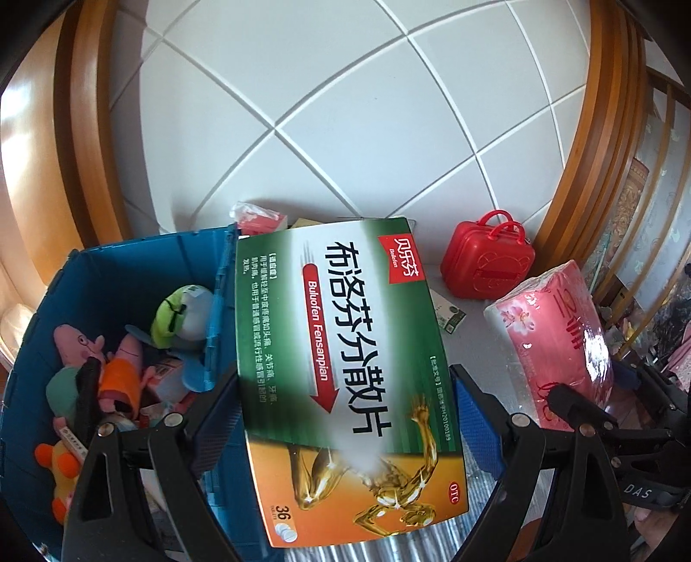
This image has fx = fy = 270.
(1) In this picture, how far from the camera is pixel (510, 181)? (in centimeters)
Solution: 75
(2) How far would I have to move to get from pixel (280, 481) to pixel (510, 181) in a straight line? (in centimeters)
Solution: 102
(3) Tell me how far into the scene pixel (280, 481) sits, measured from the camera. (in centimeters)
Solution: 8
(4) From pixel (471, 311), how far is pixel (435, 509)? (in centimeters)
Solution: 79
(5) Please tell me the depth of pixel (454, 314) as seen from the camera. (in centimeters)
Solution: 71
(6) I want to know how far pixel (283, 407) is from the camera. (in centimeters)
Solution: 9
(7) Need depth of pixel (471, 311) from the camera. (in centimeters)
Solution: 77
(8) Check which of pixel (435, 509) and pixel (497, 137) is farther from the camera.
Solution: pixel (497, 137)
